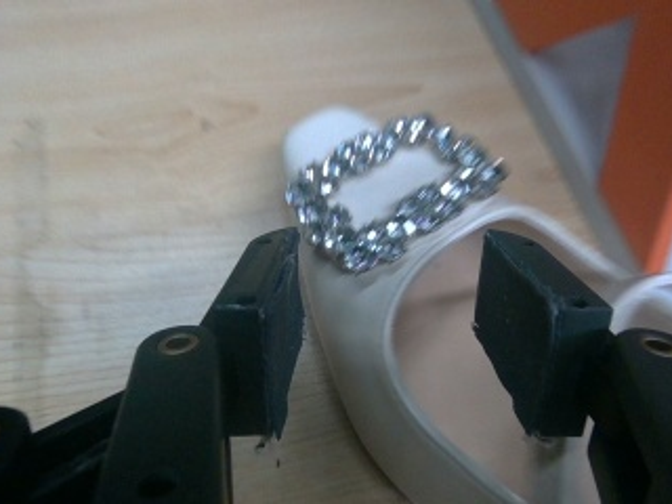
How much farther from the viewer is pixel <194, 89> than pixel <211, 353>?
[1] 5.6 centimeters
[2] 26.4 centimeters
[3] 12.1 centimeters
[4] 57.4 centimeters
[3] 12.1 centimeters
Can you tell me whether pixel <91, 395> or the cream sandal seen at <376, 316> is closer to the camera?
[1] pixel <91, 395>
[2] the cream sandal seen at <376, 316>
[2] the cream sandal seen at <376, 316>
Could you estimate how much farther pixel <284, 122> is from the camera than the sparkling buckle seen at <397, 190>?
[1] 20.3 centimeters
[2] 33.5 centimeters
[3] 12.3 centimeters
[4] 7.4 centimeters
[4] 7.4 centimeters
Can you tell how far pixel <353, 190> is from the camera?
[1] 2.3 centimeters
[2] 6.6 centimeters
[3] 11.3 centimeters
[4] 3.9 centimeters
[3] 11.3 centimeters
